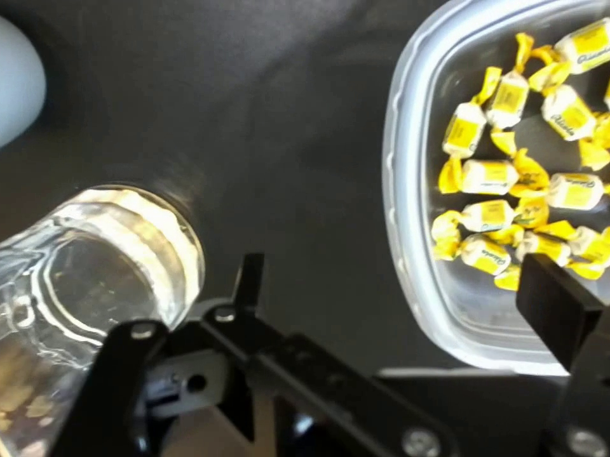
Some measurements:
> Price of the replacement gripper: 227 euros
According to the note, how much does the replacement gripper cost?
The replacement gripper costs 227 euros.
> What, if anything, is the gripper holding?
Nothing that can be seen
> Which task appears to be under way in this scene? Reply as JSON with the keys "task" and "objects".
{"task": "possibly moving wrapped candies between containers", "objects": ["wrapped candies", "plastic tub", "clear glass container"]}
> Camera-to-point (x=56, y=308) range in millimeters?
255 millimeters from the camera.
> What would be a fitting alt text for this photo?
A robot gripper hovers over a dark surface with a clear glass container on the left and a plastic tub of yellow-and-white wrapped candies on the right.
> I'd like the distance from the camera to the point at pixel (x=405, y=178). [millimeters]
It's roughly 190 millimeters from the lens.
